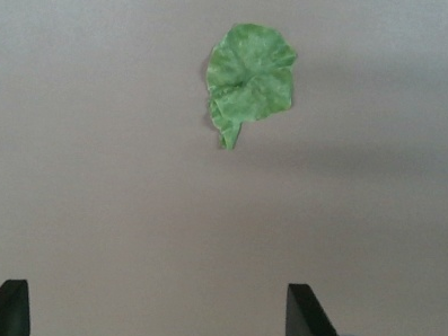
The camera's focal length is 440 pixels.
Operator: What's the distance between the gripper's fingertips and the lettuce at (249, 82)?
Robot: Approximately 0.375 metres.
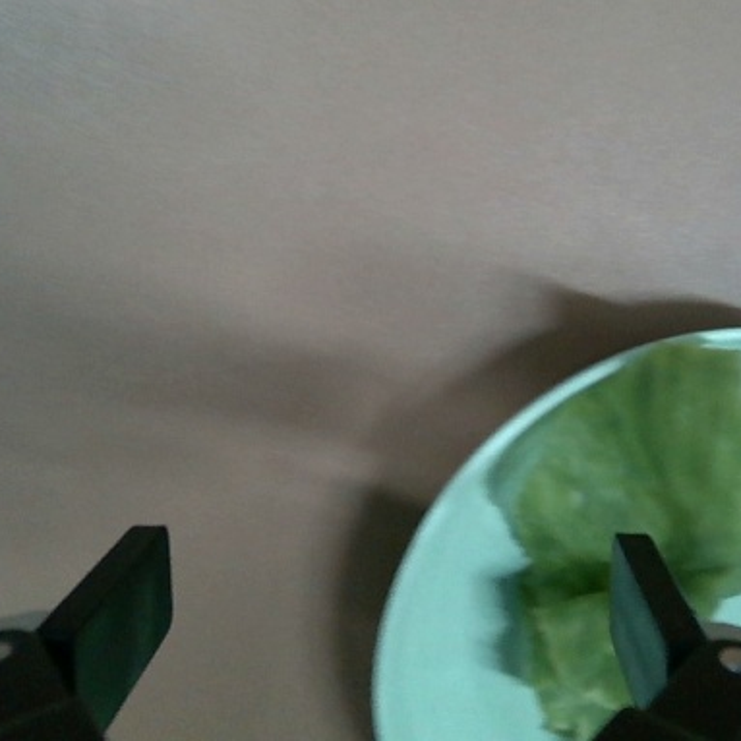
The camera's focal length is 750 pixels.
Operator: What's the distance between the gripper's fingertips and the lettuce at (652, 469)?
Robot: Approximately 0.071 metres.
